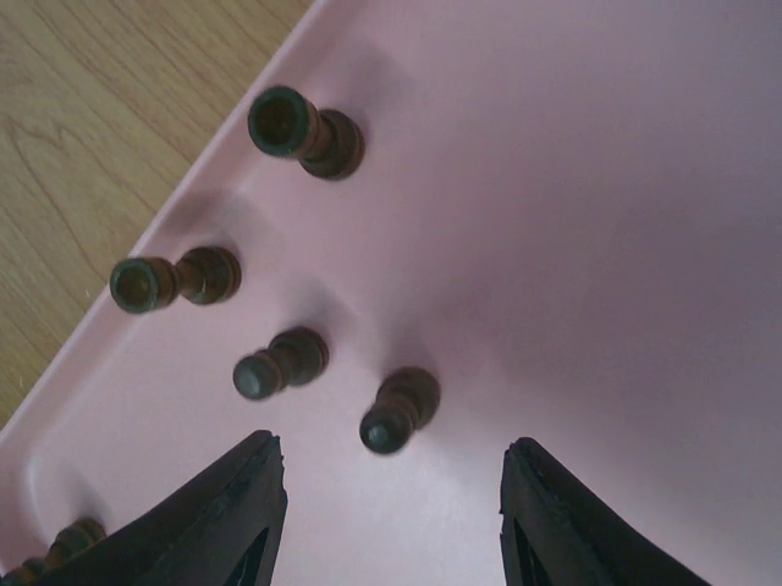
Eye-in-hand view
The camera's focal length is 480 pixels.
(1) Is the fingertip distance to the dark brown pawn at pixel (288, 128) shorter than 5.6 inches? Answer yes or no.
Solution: Yes.
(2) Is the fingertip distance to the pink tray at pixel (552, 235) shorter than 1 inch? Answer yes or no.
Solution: No.
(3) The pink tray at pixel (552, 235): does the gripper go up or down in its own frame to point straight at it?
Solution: Up.
